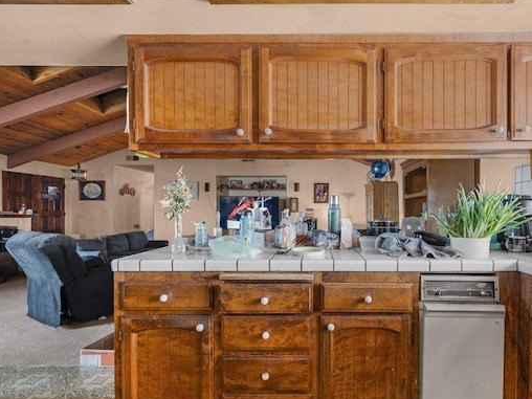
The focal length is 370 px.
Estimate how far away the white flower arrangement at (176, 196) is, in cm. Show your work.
Edges: (178, 168), (178, 218)
True size ≈ 27.3 cm
Apparent size = 218 − 168 = 50 px
Depth = focal length × true size ÷ apparent size = 370 × 27.3 ÷ 50 = 202.0 cm
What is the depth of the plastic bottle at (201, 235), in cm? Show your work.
Edges: (201, 221), (201, 246)
True size ≈ 14.9 cm
Apparent size = 246 − 221 = 25 px
Depth = focal length × true size ÷ apparent size = 370 × 14.9 ÷ 25 = 220.5 cm
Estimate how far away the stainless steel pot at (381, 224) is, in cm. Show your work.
Edges: (367, 227), (398, 222)
True size ≈ 20.4 cm
Apparent size = √((398 − 367)² + (227 − 222)²) = 31 px
Depth = focal length × true size ÷ apparent size = 370 × 20.4 ÷ 31 = 243.5 cm
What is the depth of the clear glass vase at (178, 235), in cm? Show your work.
Edges: (178, 214), (178, 254)
True size ≈ 21.4 cm
Apparent size = 254 − 214 = 40 px
Depth = focal length × true size ÷ apparent size = 370 × 21.4 ÷ 40 = 197.9 cm
